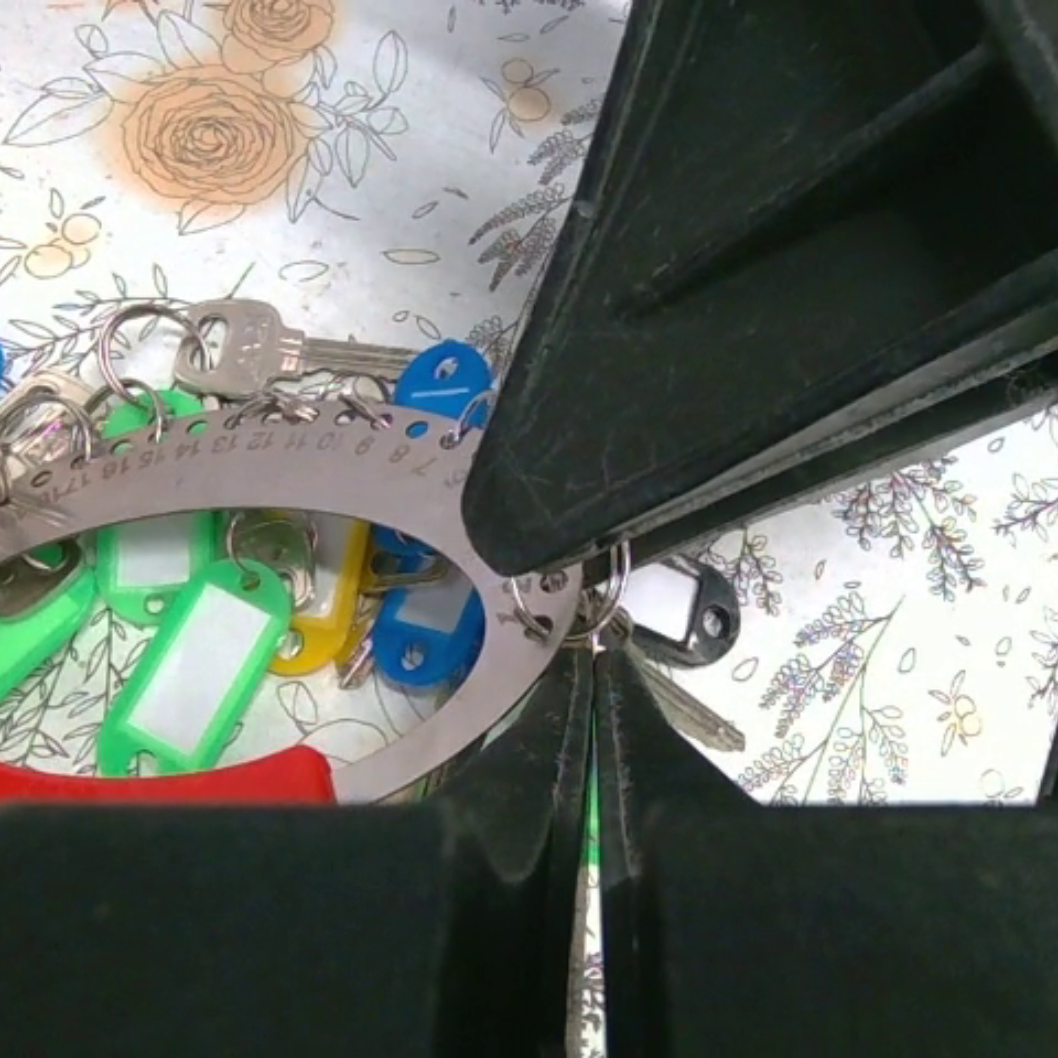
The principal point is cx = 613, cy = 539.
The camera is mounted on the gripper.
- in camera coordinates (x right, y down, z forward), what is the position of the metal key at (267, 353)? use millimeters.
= (-76, -41, 207)
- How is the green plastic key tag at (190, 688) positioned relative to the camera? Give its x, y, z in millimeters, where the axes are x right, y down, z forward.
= (-79, 28, 176)
